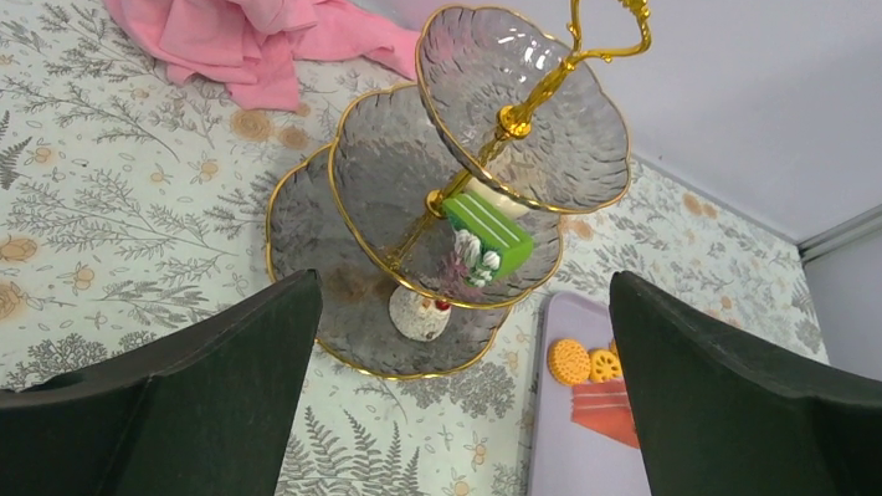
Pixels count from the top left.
the depth at the bottom tier near x=312, y=241, in metres? Roughly is fine. The bottom tier near x=312, y=241 sits about 0.48 metres away.
Would you say the green cake near x=492, y=241 or the lilac tray near x=586, y=470 is farther from the camera? The lilac tray, I'd say.
What's the green cake near x=492, y=241's width, in metres? Roughly is fine. Looks like 0.05 metres.
